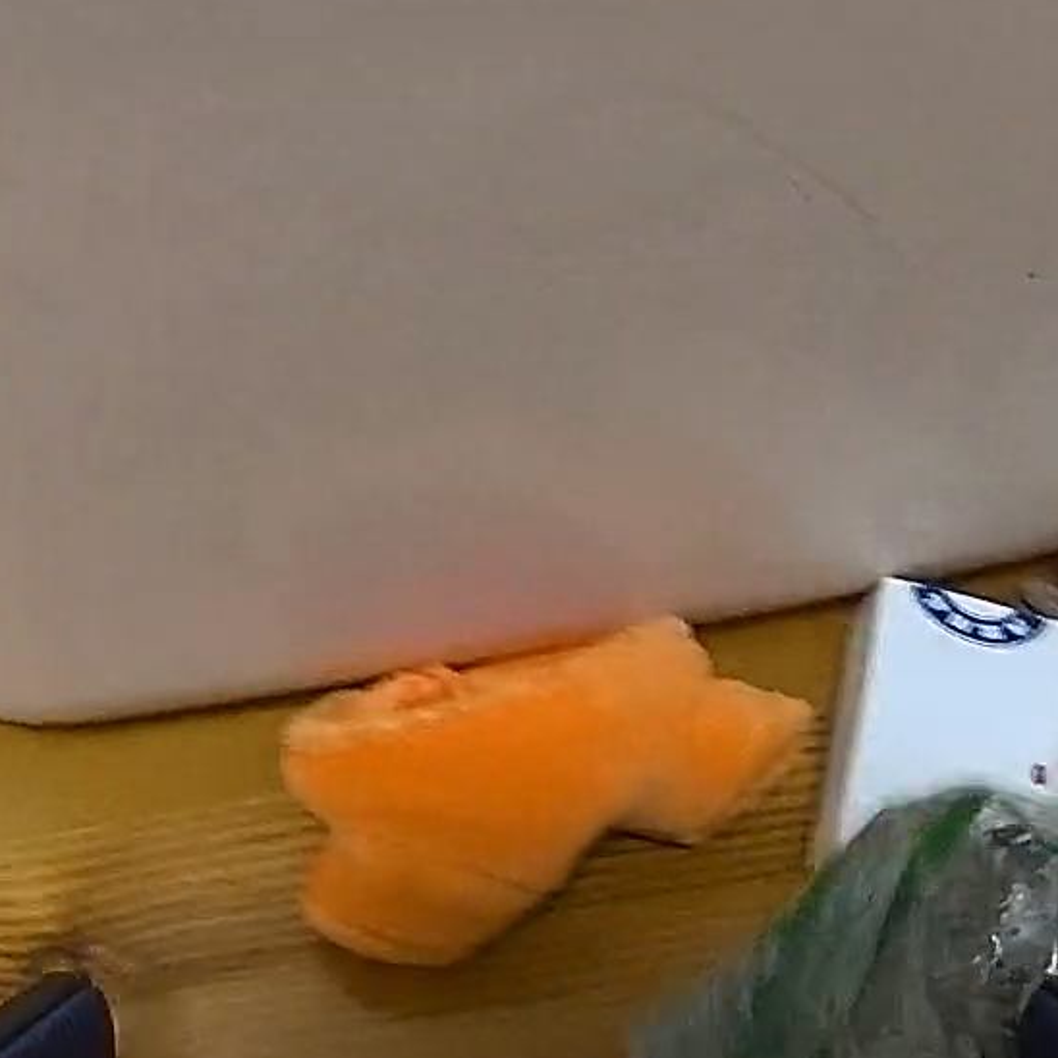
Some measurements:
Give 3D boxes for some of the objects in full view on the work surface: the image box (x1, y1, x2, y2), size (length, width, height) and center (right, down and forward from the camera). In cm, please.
1. orange plush toy: [282, 620, 811, 965]; [6.2, 3.1, 2.6]; [0.1, 3.2, 17.6] cm

